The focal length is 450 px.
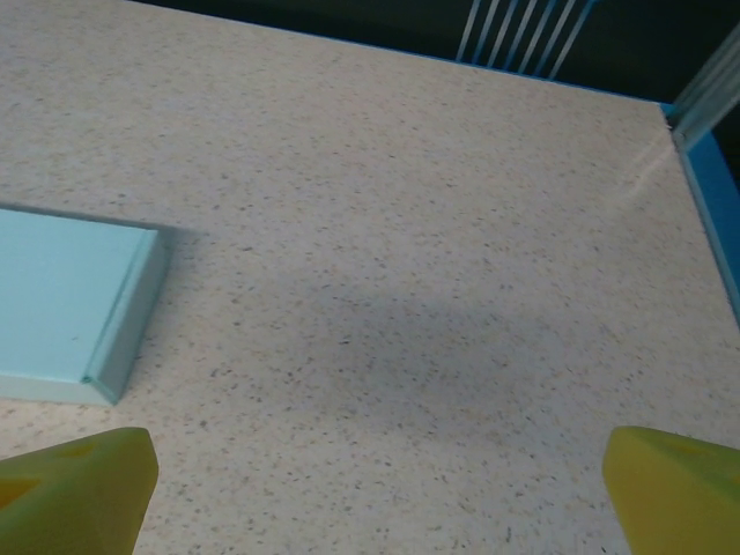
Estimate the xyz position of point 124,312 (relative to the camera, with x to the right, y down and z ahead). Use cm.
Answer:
(-14.3, 1.8, 25.9)

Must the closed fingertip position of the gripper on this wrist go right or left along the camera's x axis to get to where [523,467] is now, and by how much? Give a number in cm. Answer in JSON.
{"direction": "right", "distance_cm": 9.4}

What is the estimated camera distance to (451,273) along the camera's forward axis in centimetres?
35.1

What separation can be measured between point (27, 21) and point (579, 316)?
0.571 m

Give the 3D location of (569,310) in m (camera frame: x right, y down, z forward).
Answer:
(0.153, 0.022, 0.349)

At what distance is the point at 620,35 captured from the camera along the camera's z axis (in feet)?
1.553

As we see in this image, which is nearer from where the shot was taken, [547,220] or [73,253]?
[73,253]

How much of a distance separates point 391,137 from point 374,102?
4.9 centimetres

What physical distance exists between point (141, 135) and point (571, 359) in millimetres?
388

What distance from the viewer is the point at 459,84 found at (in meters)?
0.475

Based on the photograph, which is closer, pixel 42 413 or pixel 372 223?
pixel 42 413

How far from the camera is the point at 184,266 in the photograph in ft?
1.058

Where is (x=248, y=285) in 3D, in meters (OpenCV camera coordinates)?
(-0.088, 0.002, 0.322)

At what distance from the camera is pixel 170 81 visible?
418 mm

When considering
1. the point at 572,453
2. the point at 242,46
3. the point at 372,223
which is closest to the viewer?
the point at 572,453

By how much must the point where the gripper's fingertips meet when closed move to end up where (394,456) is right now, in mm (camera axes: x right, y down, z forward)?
(13, 72, 183)

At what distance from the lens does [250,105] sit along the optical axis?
1.366ft

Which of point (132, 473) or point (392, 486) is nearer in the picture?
point (132, 473)

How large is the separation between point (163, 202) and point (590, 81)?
47.9 cm

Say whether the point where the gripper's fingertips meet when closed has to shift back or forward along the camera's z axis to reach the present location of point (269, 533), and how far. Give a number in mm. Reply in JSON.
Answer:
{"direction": "forward", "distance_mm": 153}

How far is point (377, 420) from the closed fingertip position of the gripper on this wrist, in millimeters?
200

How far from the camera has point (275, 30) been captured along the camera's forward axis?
1.577ft

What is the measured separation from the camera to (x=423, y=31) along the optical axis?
1.622ft

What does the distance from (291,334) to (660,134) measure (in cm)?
44.8

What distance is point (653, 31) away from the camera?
0.467 metres

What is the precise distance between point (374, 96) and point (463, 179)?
128mm

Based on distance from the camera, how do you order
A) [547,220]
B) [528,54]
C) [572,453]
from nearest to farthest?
1. [572,453]
2. [547,220]
3. [528,54]
